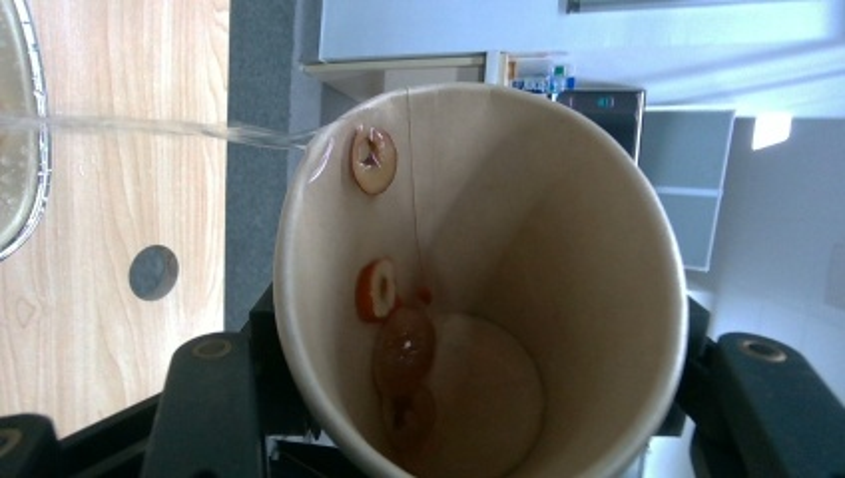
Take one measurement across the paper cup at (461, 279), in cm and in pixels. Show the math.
Physical size ≈ 6.9 cm
Opposite edges: (276, 279), (682, 279)
Size in the image = 682 - 276 = 406 px
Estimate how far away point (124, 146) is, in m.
0.346
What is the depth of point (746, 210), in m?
2.119
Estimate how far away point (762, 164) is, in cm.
207.0
